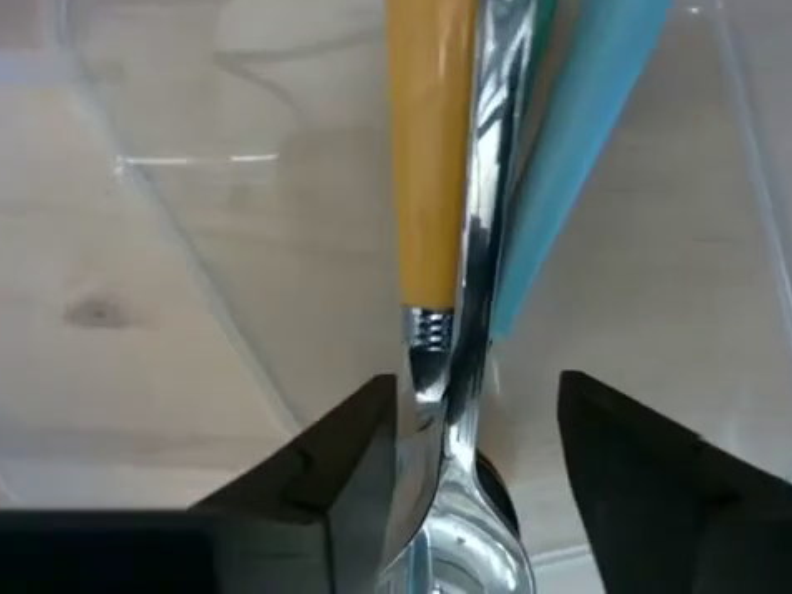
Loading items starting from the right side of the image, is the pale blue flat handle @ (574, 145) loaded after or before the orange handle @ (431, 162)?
before

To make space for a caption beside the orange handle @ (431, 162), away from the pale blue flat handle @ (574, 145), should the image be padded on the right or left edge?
left

